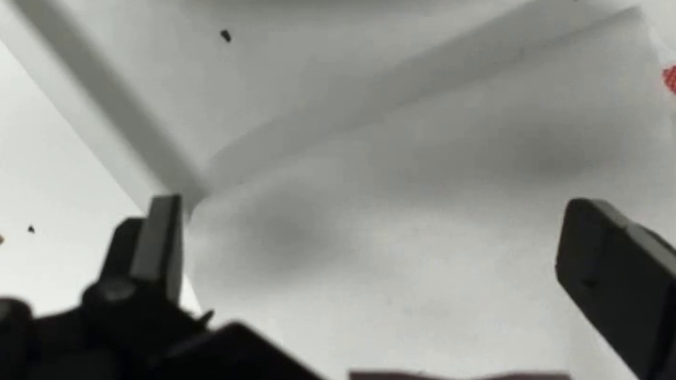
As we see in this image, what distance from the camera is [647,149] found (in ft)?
0.717

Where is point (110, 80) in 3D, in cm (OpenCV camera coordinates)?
(-8.3, -4.0, 24.3)

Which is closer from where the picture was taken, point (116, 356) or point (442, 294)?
point (116, 356)

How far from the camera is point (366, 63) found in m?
0.249

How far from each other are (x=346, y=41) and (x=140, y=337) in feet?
0.544

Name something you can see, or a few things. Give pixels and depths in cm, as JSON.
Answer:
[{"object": "white towel", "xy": [436, 257], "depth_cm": 22.3}]

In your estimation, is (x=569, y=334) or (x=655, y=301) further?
(x=569, y=334)

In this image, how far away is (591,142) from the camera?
21.8cm

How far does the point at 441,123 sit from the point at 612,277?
3.37 inches

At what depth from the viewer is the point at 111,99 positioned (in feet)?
0.785

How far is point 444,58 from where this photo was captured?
0.250 m

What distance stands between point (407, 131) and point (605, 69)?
0.060 m

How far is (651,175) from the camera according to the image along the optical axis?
0.219 meters

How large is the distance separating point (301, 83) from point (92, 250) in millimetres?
105

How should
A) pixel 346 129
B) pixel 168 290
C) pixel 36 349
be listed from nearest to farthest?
pixel 36 349, pixel 168 290, pixel 346 129

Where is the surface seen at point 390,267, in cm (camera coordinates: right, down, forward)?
(1.6, 2.4, 22.4)

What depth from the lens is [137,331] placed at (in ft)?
0.339

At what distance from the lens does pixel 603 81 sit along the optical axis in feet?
0.713
